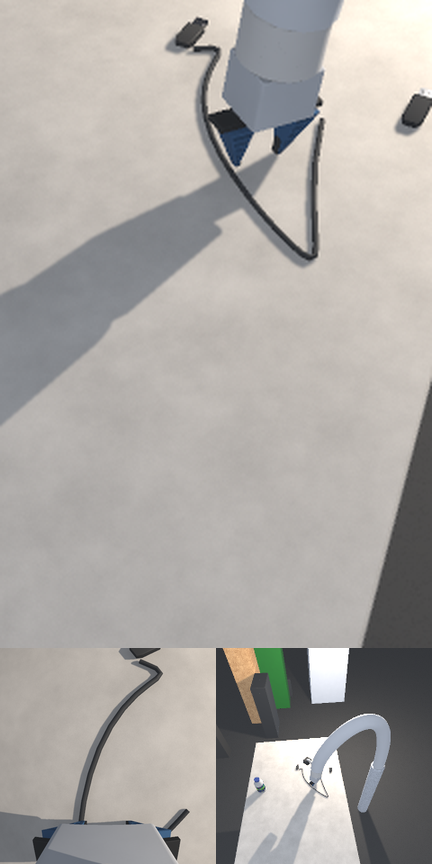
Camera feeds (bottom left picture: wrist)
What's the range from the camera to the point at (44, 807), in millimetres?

166 millimetres

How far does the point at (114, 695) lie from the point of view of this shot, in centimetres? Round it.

16 centimetres

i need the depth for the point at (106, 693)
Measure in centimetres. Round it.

16 centimetres

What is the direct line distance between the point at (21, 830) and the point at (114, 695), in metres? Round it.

0.18 metres

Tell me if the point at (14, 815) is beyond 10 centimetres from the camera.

yes

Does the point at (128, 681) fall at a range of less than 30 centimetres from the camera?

yes

